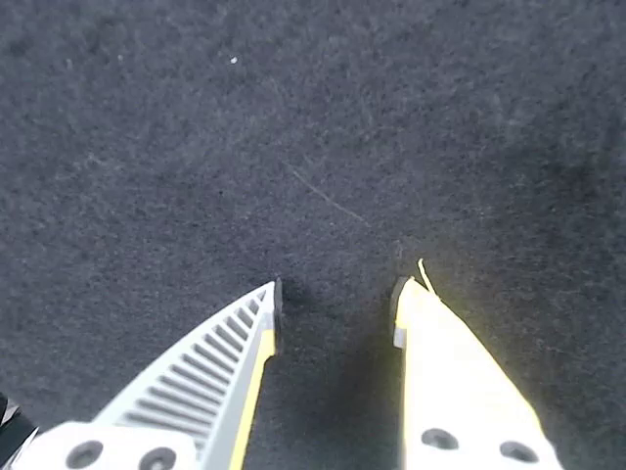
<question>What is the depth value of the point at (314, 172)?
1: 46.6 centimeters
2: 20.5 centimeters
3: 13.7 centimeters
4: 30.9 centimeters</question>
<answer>3</answer>
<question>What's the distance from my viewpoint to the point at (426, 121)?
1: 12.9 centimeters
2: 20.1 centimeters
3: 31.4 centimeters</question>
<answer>1</answer>
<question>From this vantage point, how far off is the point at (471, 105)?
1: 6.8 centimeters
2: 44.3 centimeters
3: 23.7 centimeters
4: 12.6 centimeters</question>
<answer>4</answer>
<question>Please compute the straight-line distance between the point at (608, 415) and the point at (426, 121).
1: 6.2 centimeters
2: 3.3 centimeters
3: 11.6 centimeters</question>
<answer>3</answer>
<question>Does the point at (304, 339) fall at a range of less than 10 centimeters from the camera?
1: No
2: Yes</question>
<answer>1</answer>
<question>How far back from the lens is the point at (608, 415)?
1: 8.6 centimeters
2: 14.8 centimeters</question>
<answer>2</answer>
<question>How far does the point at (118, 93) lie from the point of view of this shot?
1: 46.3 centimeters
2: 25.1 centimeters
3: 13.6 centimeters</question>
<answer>3</answer>
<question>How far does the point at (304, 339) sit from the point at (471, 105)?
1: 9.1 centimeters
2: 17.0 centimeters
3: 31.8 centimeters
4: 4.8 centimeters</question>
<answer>1</answer>
